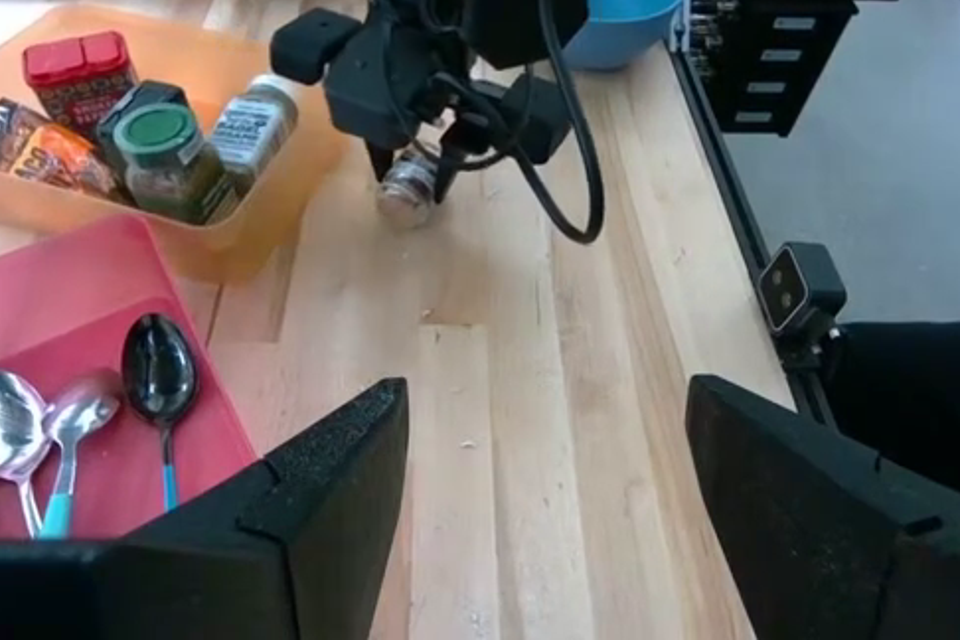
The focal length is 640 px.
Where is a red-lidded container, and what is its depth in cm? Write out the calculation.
Location: (78, 68)
Edge pixels: (73, 37), (92, 138)
Size in the image = sqrt((92 - 73)^2 + (138 - 37)^2) = 103 px
Actual size ≈ 6.9 cm
Distance = focal length * actual size / size in the image = 640 * 6.9 / 103 = 42.9 cm
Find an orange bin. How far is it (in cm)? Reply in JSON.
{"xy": [186, 56], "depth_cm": 54.1}
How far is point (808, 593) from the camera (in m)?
0.074
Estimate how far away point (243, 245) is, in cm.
41.0
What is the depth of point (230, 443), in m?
0.361
